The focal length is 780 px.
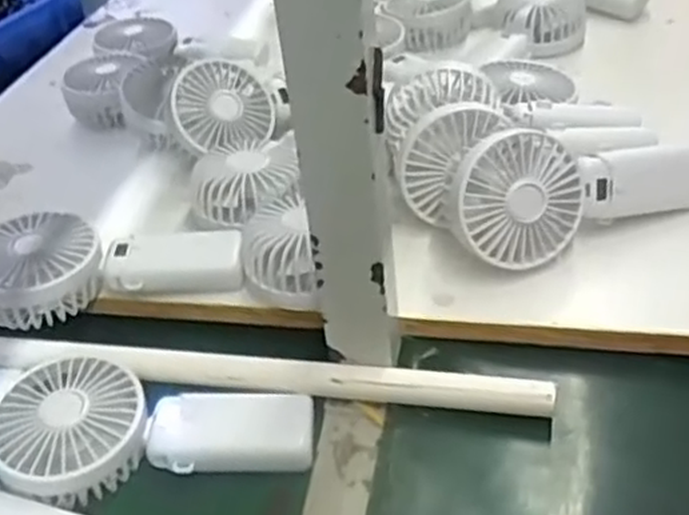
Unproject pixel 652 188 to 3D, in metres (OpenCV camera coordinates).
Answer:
(0.202, -0.046, 0.523)

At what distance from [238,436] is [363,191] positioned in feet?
0.536

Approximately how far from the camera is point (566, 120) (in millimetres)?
566

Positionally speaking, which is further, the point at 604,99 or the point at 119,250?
the point at 604,99

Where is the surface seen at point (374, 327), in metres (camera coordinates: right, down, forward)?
(0.017, 0.039, 0.455)

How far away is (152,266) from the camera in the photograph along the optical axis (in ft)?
1.689

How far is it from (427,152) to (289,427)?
19.8 cm

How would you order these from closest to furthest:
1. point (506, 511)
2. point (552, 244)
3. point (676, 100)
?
point (506, 511) < point (552, 244) < point (676, 100)

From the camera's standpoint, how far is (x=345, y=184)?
38.9 cm

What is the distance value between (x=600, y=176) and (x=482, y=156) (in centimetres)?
8.8

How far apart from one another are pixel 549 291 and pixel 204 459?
0.752 ft

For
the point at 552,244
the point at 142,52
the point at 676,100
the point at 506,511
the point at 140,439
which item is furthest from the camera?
the point at 142,52

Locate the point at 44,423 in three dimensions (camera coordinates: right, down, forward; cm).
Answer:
(-16.8, 9.2, 44.2)

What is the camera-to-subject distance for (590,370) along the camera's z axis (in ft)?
1.594

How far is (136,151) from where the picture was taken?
66.6 centimetres

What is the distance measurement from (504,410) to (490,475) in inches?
1.45

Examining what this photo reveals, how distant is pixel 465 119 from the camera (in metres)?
0.523

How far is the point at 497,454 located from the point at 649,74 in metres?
0.419

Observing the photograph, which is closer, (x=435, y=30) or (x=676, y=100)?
(x=676, y=100)

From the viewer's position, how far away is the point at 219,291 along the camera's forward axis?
0.521m

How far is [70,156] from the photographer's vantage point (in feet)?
2.238

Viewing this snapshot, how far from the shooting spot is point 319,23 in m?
0.332
